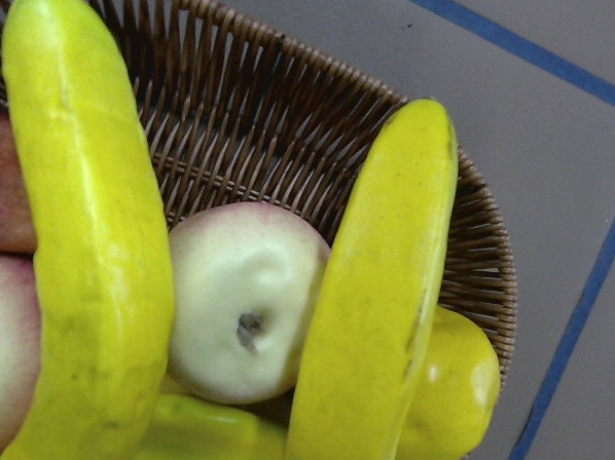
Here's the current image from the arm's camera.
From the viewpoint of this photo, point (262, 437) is 7.2 inches away.
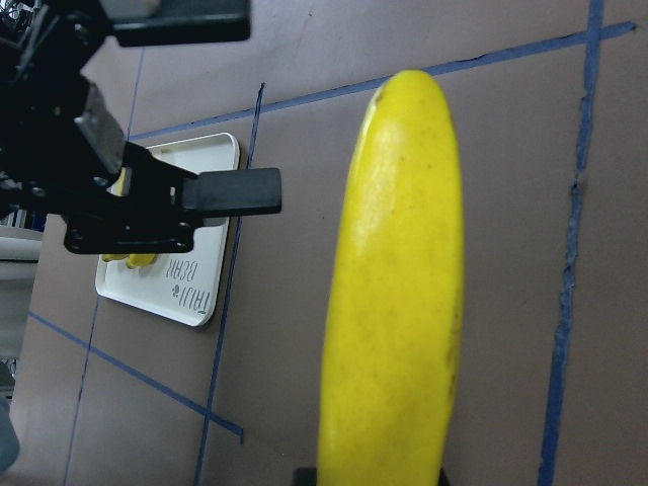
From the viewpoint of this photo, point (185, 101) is 30.0 inches away.
